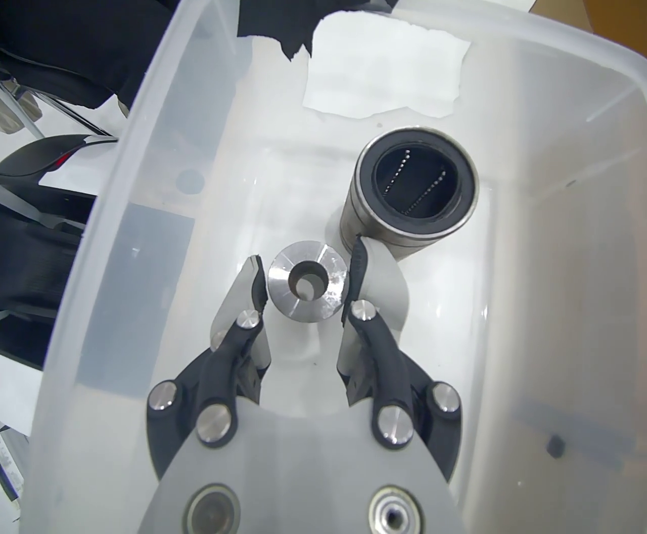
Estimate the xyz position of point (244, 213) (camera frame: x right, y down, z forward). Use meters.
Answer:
(-0.050, -0.031, 0.169)

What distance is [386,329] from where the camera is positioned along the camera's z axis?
8.2 centimetres

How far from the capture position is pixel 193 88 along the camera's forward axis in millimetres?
93

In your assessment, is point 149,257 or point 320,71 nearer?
point 149,257

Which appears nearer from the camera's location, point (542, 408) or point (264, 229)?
point (542, 408)

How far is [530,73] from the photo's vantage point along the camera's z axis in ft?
0.31

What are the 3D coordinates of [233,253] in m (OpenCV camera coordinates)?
(-0.056, -0.003, 0.164)

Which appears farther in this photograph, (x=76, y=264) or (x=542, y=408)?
(x=542, y=408)

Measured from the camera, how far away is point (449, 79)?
0.346ft

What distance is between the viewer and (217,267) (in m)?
0.16

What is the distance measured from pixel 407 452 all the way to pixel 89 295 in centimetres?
9.2

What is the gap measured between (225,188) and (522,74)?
6.92 inches

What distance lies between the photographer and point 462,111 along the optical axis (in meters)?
0.12

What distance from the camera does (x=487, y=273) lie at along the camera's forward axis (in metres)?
0.16

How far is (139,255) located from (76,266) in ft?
0.06

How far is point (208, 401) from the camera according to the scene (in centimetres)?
6.2

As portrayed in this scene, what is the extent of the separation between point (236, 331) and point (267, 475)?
4.4 centimetres

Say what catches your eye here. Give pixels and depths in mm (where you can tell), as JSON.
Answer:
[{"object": "upright linear bearing", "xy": [409, 187], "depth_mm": 127}, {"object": "clear bin", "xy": [556, 253]}]
